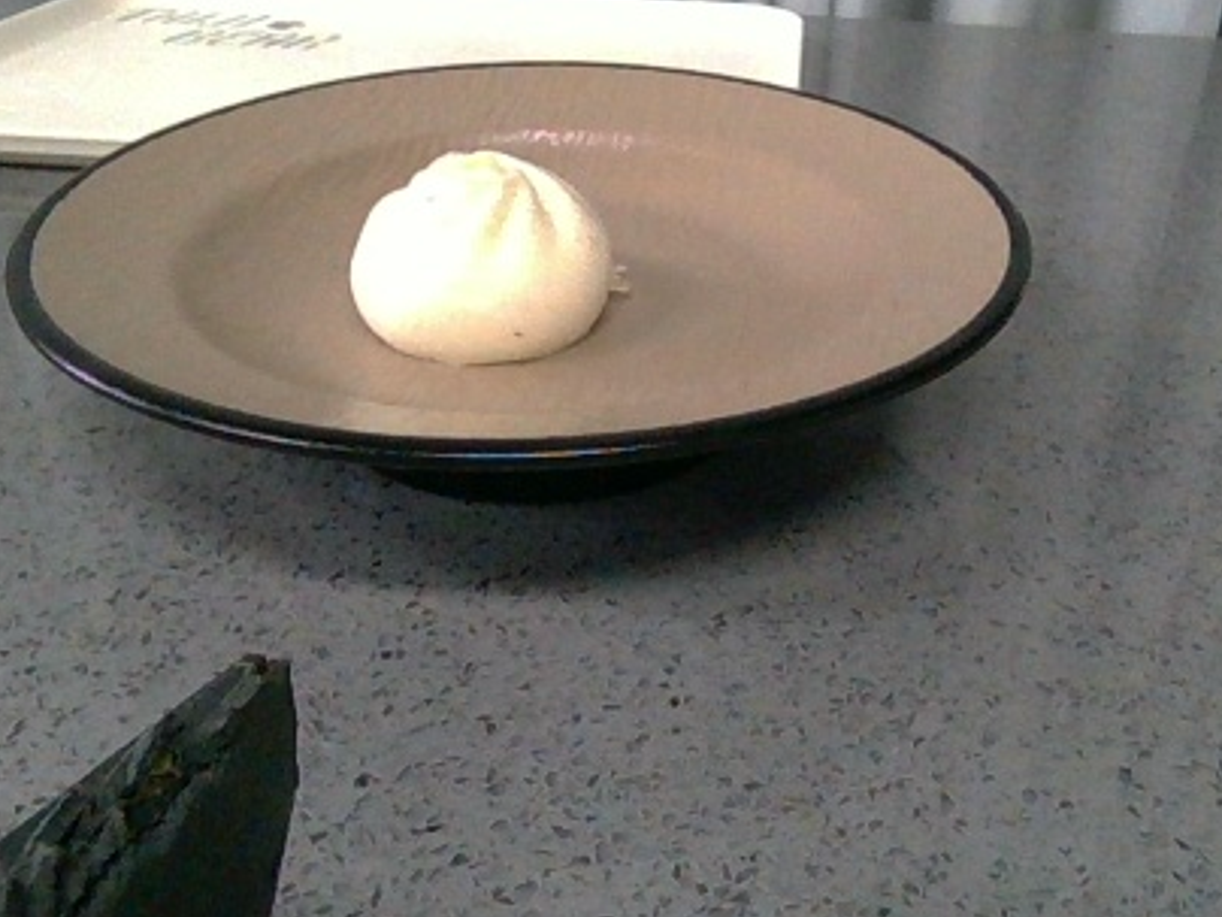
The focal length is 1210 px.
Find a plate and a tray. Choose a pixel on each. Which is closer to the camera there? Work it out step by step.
Plate: at (818, 258), depth: about 30.0 cm
Tray: at (110, 62), depth: about 56.7 cm
Depths: 30.0 < 56.7
Answer: plate
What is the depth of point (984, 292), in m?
0.241
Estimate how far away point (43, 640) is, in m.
0.218
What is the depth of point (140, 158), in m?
0.298
